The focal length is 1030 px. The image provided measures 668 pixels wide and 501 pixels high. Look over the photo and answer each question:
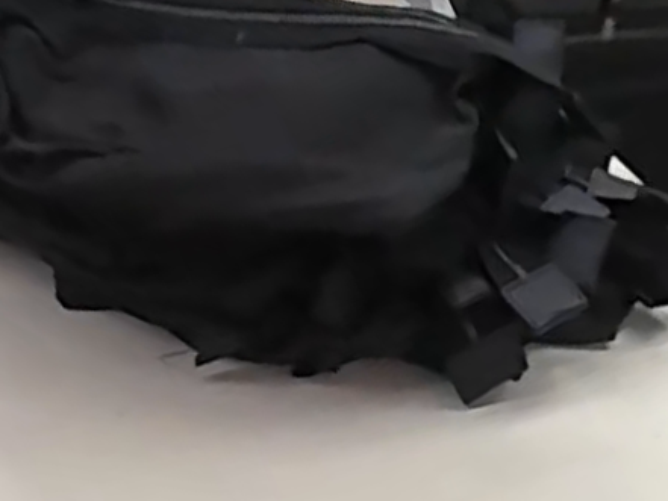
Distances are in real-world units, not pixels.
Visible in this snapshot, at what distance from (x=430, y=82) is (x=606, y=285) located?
0.146 metres

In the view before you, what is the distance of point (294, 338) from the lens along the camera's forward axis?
0.462m

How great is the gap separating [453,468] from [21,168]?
22.9 cm

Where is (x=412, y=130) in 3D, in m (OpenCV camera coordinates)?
(0.033, -0.051, 0.445)

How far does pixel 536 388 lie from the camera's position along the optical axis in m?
0.503

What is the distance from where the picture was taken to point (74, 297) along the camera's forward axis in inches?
19.73

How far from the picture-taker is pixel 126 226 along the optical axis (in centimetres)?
43.3

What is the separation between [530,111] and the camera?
48.6 centimetres

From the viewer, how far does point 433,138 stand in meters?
0.447

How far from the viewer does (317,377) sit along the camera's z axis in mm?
487

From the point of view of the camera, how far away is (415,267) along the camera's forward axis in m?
0.459

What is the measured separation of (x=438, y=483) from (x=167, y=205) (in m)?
0.171

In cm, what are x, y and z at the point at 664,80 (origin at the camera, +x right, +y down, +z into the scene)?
(64.9, -33.4, 209.3)

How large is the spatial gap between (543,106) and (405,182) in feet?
0.332

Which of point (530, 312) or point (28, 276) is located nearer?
point (530, 312)

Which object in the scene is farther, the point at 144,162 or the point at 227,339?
the point at 227,339

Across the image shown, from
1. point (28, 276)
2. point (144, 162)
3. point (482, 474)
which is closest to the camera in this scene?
point (144, 162)

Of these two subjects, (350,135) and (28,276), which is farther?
(28,276)

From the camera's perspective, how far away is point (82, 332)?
49.6cm

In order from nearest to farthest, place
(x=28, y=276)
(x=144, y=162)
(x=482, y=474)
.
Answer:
(x=144, y=162), (x=482, y=474), (x=28, y=276)

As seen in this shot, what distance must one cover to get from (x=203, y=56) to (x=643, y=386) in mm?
266

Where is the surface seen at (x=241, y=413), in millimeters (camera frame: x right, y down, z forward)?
(-42, 75, 468)

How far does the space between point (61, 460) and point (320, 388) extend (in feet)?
0.404
